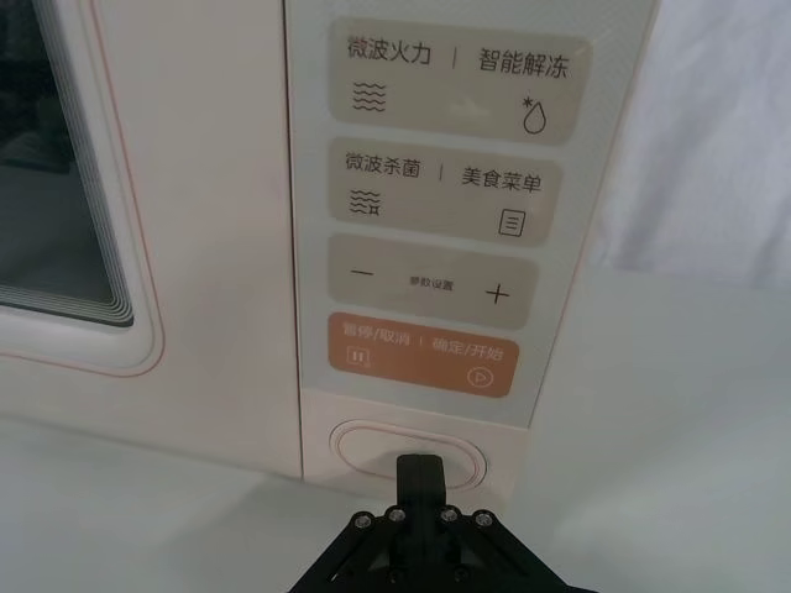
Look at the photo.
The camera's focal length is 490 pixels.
[request] At what distance from the camera does the button at (467, 287) appear, in centimetres? Digits only.
[reply] 13.8
[request] The button at (467, 287) — real length, in centimetres? Digits only.
[reply] 5.9
